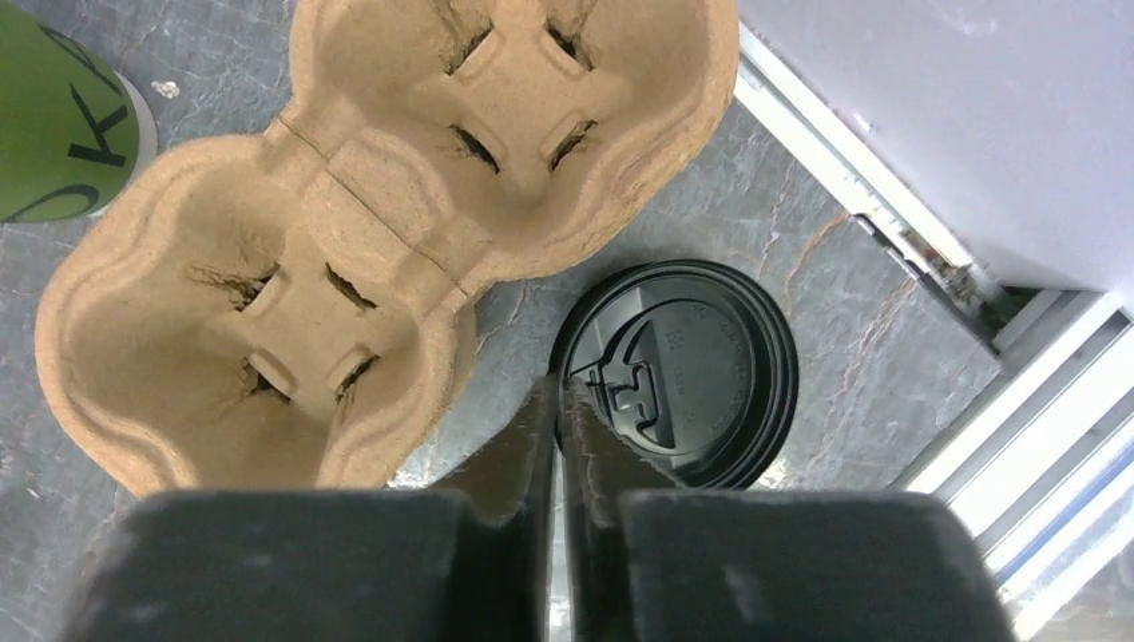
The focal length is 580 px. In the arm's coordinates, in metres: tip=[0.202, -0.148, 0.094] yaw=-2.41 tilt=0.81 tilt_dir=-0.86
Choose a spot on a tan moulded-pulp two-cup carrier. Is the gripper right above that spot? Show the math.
Tan moulded-pulp two-cup carrier: pixel (257, 324)
Where the gripper would land: (556, 351)
Gap right in the picture ≈ -0.102 m
Gap up in the picture ≈ 0.014 m
Picture right, in the arm's axes = (cos(yaw), sin(yaw)) = (cos(-2.41), sin(-2.41)) = (-0.744, -0.668)
Picture up, in the arm's axes = (-sin(yaw), cos(yaw)) = (0.668, -0.744)
Move = gap right × picture right + gap up × picture up = -0.102 × (-0.744, -0.668) + 0.014 × (0.668, -0.744) = (0.085, 0.058) m
Target = tip + move = (0.202, -0.148) + (0.085, 0.058) = (0.287, -0.090) m
Distance to move = √(0.085² + 0.058²) = 0.103 m
Lined up (within 0.02 m)? 0.103 ≥ 0.02, so no
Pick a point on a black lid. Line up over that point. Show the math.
Black lid: pixel (674, 341)
Where the gripper would land: (556, 351)
Gap right in the picture ≈ 0.043 m
Gap up in the picture ≈ 0.006 m
Picture right, in the arm's axes = (cos(yaw), sin(yaw)) = (cos(-2.41), sin(-2.41)) = (-0.744, -0.668)
Picture up, in the arm's axes = (-sin(yaw), cos(yaw)) = (0.668, -0.744)
Move = gap right × picture right + gap up × picture up = 0.043 × (-0.744, -0.668) + 0.006 × (0.668, -0.744) = (-0.028, -0.033) m
Target = tip + move = (0.202, -0.148) + (-0.028, -0.033) = (0.174, -0.181) m
Distance to move = √((-0.028)² + (-0.033)²) = 0.043 m
Lined up before the move (within 0.02 m)? 0.043 ≥ 0.02, so no
